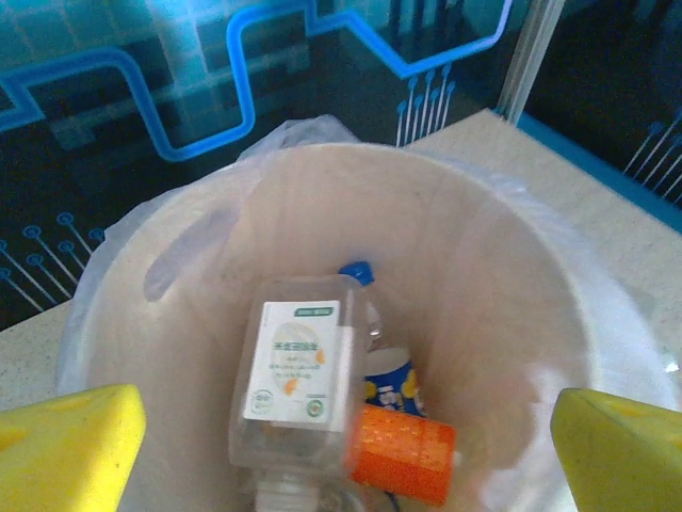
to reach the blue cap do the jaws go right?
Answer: yes
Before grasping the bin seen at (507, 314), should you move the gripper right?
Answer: yes
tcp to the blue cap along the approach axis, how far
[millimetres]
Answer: 259 mm
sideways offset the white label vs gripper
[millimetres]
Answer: left 38 mm
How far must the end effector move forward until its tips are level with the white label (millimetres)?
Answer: 156 mm
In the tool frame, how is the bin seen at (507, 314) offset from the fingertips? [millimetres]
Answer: right 108 mm; down 89 mm; forward 165 mm
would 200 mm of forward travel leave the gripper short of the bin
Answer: no
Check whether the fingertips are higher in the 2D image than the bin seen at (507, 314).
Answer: no
